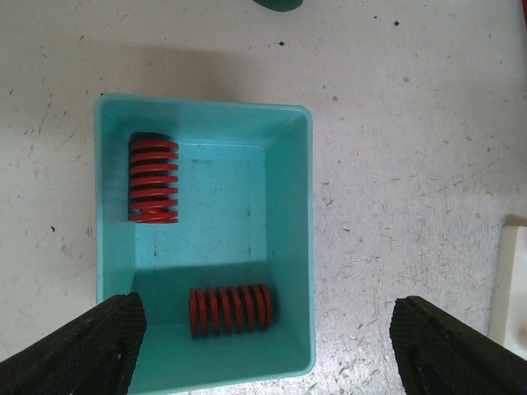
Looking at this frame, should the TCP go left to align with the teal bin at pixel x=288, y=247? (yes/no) no
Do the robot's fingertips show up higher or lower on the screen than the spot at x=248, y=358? The robot's fingertips are higher in the photo.
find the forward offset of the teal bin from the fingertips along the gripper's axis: Around 9.6 centimetres to go.
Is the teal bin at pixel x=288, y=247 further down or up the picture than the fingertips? The teal bin at pixel x=288, y=247 is further up in the picture.
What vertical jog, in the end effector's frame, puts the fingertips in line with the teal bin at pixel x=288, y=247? Go 4.0 centimetres down.
